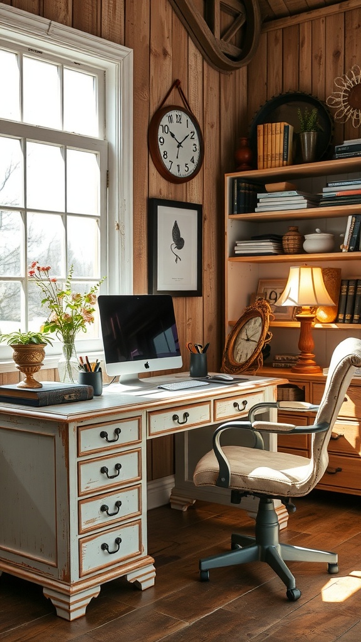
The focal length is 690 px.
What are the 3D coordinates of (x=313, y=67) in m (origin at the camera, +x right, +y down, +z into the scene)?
(0.82, -1.56, 4.28)

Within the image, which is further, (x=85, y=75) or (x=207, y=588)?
(x=85, y=75)

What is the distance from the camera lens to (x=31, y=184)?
329cm

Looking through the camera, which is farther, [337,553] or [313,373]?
[313,373]

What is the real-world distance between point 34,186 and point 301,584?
2129 millimetres

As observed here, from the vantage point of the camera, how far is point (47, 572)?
2.56m

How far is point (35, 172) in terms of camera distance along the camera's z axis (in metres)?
3.31

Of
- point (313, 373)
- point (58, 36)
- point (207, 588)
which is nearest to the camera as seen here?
point (207, 588)

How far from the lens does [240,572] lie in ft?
9.55

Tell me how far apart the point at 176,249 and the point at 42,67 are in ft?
3.97

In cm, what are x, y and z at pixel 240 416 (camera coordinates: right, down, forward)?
(29, 46, 334)

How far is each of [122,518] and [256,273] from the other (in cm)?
227

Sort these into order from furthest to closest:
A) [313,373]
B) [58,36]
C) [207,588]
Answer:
[313,373] → [58,36] → [207,588]

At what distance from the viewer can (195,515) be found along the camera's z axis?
12.1ft

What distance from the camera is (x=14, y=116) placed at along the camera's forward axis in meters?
3.22

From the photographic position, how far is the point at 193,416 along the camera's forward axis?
3.04m

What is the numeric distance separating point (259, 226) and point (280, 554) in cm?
235

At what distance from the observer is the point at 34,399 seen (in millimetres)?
2629

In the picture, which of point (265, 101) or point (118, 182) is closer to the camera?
point (118, 182)

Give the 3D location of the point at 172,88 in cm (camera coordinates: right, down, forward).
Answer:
(-4, -132, 393)

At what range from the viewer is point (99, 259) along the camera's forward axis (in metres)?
3.62

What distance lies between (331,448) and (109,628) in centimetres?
179

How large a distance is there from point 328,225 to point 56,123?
177 centimetres
